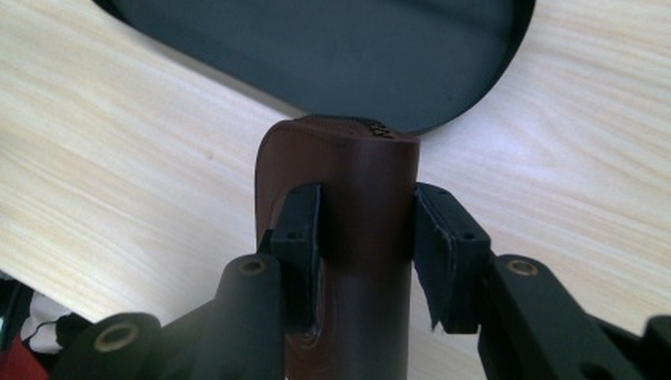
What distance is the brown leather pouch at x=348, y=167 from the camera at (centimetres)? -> about 8.7 centimetres
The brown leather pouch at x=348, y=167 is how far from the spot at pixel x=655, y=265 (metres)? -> about 0.227 metres
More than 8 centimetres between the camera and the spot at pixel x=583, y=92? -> yes
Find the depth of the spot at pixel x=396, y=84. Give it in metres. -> about 0.217 metres
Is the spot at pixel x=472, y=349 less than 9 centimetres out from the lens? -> no
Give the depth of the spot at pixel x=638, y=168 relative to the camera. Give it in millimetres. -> about 203 millimetres
